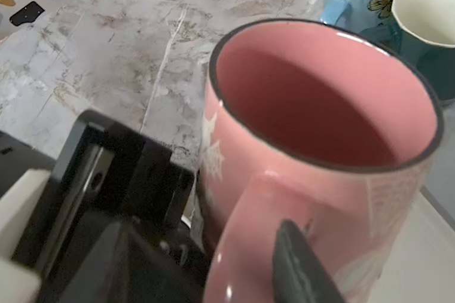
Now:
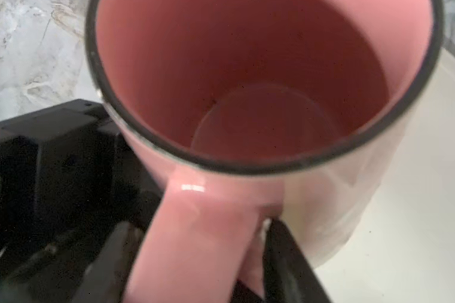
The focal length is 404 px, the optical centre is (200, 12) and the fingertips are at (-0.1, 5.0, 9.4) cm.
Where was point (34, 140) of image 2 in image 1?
[144, 137]
